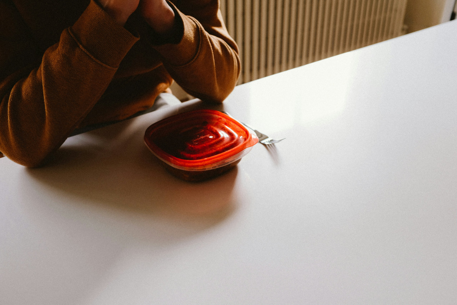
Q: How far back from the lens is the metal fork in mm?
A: 778
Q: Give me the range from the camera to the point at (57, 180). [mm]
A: 707
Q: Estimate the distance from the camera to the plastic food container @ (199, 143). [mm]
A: 690
